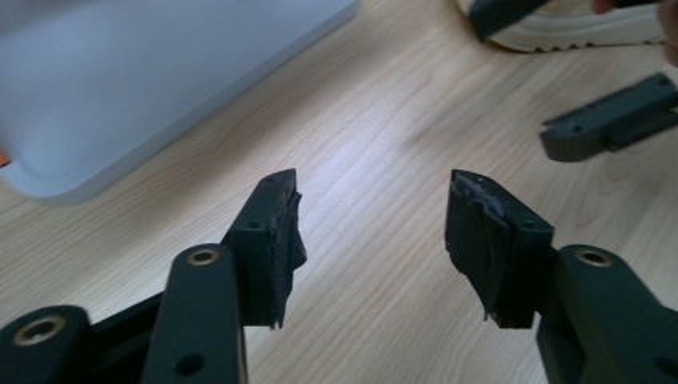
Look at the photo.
(1) Please determine how far apart the wooden table near (376,120) and pixel (550,130) are. (Unit: inches) Just the number.
Solution: 4.0
(2) What's the distance to the wooden table near (376,120) from the camera position? (Unit: inches) Just the number.
Solution: 8.5
(3) Distance from camera: which is greater, pixel (550,130) or pixel (107,336)?
Solution: pixel (550,130)
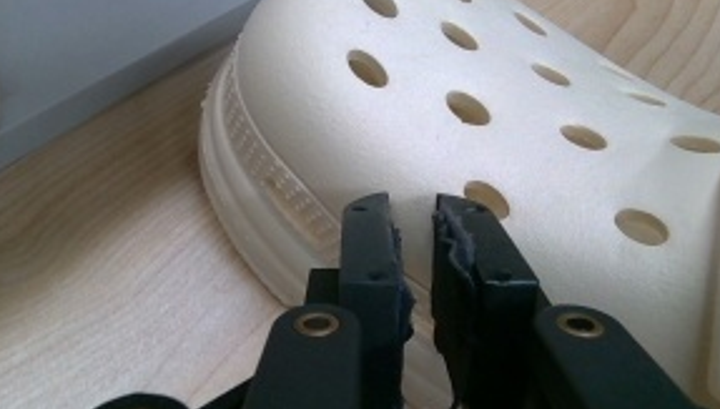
(4) Please determine how far apart the clog near (530,94) and pixel (131,337) are. (Unit: inches) Just the number.
Solution: 4.4
(5) What's the distance to the clog near (530,94) from the camera position? (Unit: inches) Just the number.
Solution: 4.3
(6) Distance from camera: which is greater, pixel (23,166) or pixel (292,161)?
Solution: pixel (23,166)
